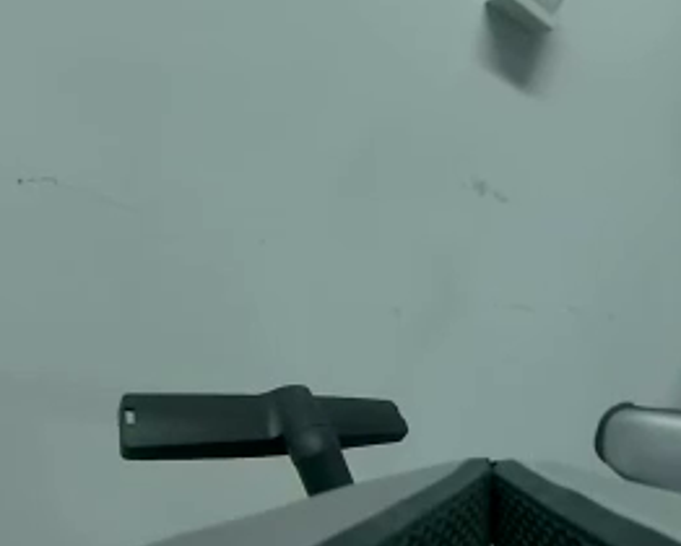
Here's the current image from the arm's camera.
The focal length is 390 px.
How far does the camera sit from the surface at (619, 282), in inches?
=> 23.3
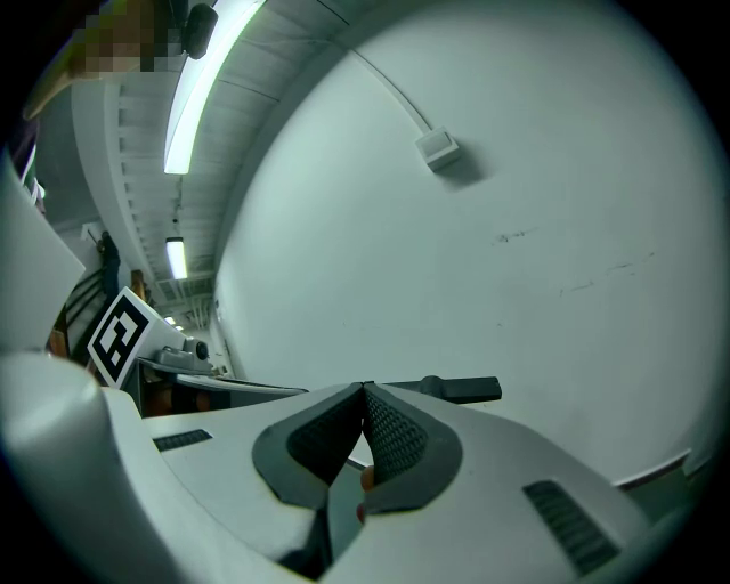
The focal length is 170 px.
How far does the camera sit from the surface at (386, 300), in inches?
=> 20.6
